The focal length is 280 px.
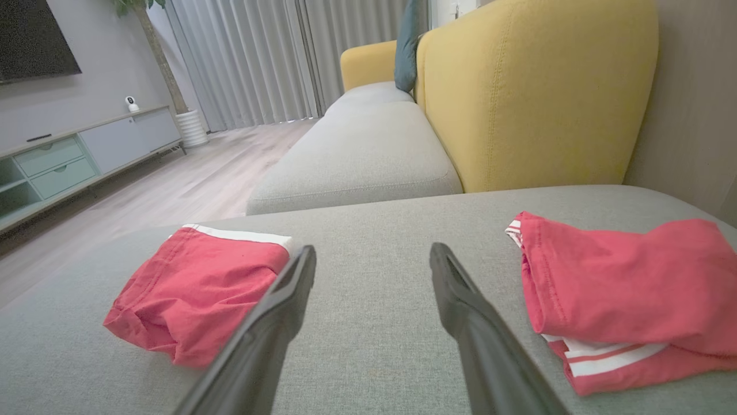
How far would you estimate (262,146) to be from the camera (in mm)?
2685

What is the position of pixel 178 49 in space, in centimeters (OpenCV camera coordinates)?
(-233.8, -222.1, 337.6)

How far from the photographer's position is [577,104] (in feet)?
1.63

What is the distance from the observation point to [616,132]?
0.52m

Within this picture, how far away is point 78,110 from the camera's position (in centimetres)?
218.4

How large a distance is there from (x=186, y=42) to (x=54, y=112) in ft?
6.35

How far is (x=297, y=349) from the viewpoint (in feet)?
0.87

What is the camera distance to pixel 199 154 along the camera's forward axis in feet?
9.40

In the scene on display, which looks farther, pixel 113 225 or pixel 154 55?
pixel 154 55

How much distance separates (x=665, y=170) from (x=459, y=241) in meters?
0.46

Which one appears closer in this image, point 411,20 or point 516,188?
point 516,188

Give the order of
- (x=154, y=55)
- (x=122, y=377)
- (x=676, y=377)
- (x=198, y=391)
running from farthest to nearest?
(x=154, y=55) > (x=122, y=377) > (x=676, y=377) > (x=198, y=391)

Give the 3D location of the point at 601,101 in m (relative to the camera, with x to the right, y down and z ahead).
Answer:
(0.416, -0.232, 0.491)

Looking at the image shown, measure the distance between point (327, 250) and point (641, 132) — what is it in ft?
2.08

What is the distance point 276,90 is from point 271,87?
0.06m

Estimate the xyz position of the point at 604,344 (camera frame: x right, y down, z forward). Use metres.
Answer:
(0.181, 0.088, 0.212)

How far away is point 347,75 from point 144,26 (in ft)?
6.81

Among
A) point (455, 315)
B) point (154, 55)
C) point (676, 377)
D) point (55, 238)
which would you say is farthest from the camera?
point (154, 55)

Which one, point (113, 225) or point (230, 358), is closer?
point (230, 358)

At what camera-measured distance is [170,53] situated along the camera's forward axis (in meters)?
3.21

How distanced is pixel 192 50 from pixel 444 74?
3850 mm

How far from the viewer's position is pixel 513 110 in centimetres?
51.7

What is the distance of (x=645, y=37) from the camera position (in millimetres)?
441
